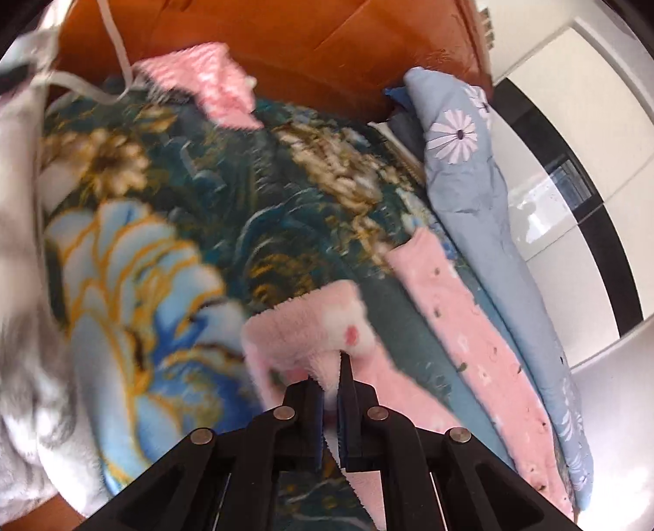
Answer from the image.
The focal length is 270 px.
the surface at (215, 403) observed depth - 118mm
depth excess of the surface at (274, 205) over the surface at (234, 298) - 81mm
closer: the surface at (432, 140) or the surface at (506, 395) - the surface at (506, 395)
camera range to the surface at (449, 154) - 519mm
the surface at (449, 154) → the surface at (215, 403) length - 614mm
